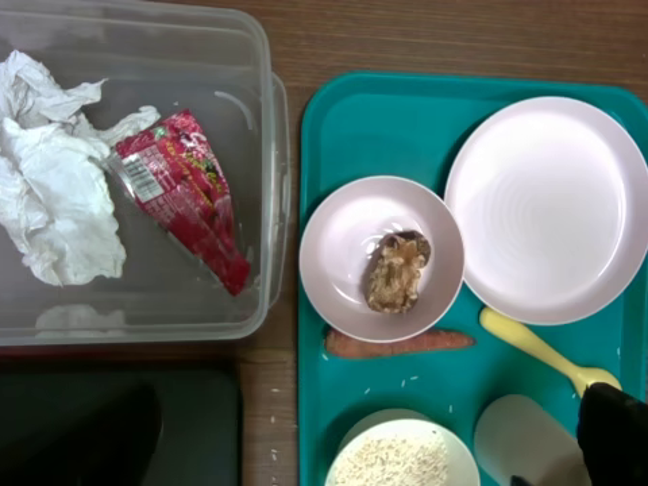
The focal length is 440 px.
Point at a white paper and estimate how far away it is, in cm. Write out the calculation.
Location: (47, 150)
Edges: (34, 273), (78, 85)
Size in the image = √((78 − 34)² + (273 − 85)²) = 193 px
Real size ≈ 13.3 cm
Distance = focal length × real size ÷ size in the image = 440 × 13.3 ÷ 193 = 30.3 cm
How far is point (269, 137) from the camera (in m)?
0.244
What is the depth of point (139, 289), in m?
0.331
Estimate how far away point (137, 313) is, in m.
0.330
